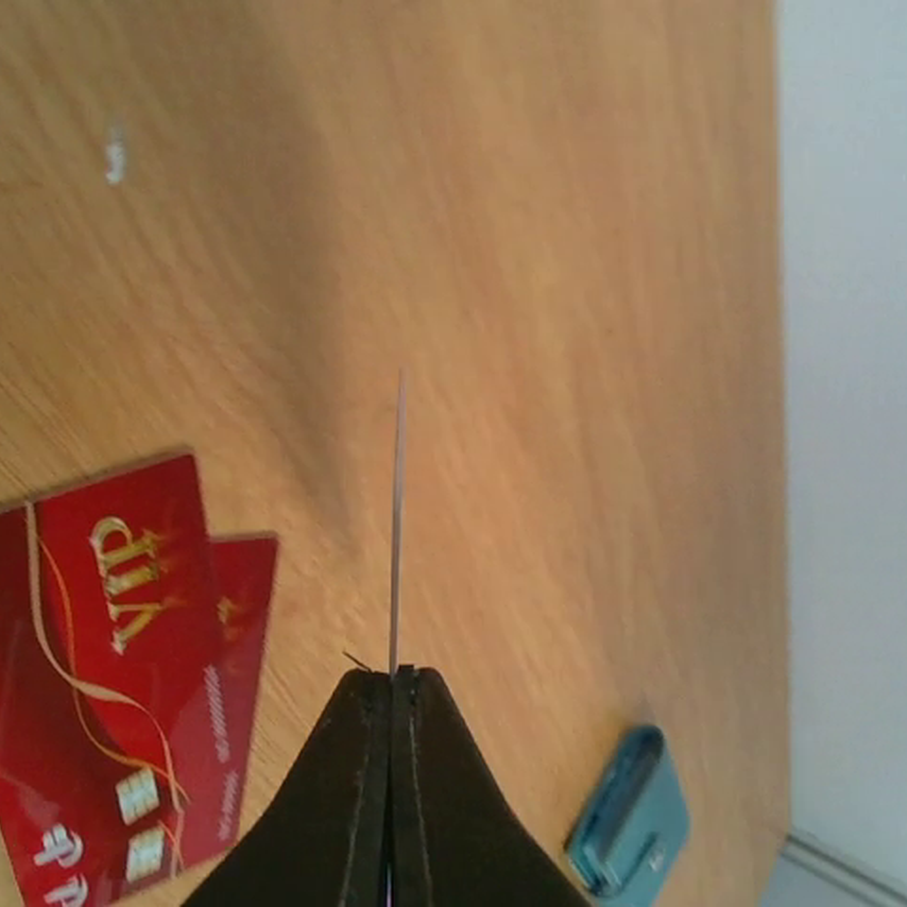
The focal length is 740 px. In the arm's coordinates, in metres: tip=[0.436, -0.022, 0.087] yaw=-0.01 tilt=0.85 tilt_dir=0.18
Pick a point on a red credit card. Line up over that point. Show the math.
Red credit card: pixel (95, 632)
Where the gripper would land: (100, 538)
Offset right in the picture ≈ -0.004 m
Offset up in the picture ≈ -0.020 m
Picture right, in the arm's axes = (cos(yaw), sin(yaw)) = (cos(-0.01), sin(-0.01)) = (1.000, -0.010)
Picture up, in the arm's axes = (-sin(yaw), cos(yaw)) = (0.010, 1.000)
Move = offset right * picture right + offset up * picture up = -0.004 * (1.000, -0.010) + (-0.020) * (0.010, 1.000) = (-0.004, -0.020) m
Target = tip + move = (0.436, -0.022) + (-0.004, -0.020) = (0.432, -0.042) m
Length of the move = sqrt((-0.004)^2 + (-0.020)^2) = 0.02040 m
Lined up to begin with (within 0.02 m)? 0.02040 >= 0.02, so no
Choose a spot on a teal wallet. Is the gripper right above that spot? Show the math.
Teal wallet: pixel (632, 826)
Where the gripper would land: (100, 538)
Offset right in the picture ≈ 0.227 m
Offset up in the picture ≈ -0.220 m
Picture right, in the arm's axes = (cos(yaw), sin(yaw)) = (cos(-0.01), sin(-0.01)) = (1.000, -0.010)
Picture up, in the arm's axes = (-sin(yaw), cos(yaw)) = (0.010, 1.000)
Move = offset right * picture right + offset up * picture up = 0.227 * (1.000, -0.010) + (-0.220) * (0.010, 1.000) = (0.225, -0.222) m
Target = tip + move = (0.436, -0.022) + (0.225, -0.222) = (0.661, -0.244) m
Length of the move = sqrt(0.225^2 + (-0.222)^2) = 0.316 m
Lined up (within 0.02 m)? 0.316 >= 0.02, so no
